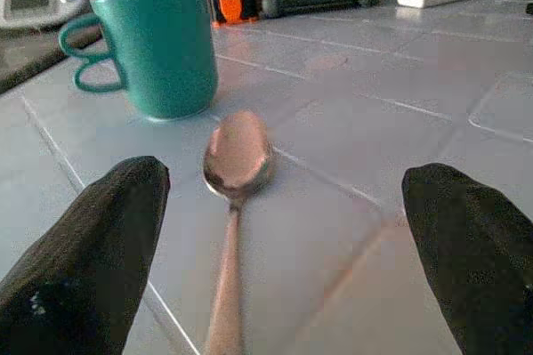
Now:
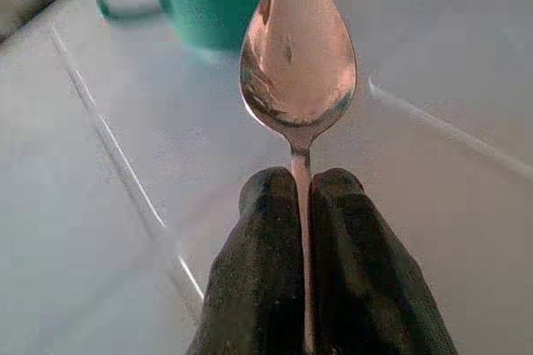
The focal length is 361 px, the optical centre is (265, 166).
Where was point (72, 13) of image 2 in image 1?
[43, 90]
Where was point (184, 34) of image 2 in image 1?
[136, 104]
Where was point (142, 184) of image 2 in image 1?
hidden
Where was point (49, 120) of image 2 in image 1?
[18, 159]
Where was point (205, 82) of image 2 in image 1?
[149, 137]
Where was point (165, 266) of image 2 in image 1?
hidden
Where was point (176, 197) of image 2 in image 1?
hidden
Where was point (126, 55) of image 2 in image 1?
[88, 119]
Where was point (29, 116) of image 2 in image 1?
[0, 156]
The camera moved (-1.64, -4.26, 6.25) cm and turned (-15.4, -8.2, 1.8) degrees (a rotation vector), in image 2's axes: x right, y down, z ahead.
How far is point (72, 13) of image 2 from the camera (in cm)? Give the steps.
In image 1: (43, 90)
Lens distortion: small
With the camera's turn undone = (43, 90) rotated by (15.4, 8.2, -1.8) degrees = (89, -3)
Shift in x = 89 - 72 = 17 px
Pixels from centre = 89 - 265 = -176 px
Depth = (focal length · move right - pixels from centre · move ahead) / shift = (361 · (-1.64) - (-176) · 6.25) / 17 = (-592.04 - (-1100)) / 17 = 507.96 / 17 = 29.9 cm
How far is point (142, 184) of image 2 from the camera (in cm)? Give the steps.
In image 1: hidden, so can't triangulate
Depth ≈ 14.5 cm
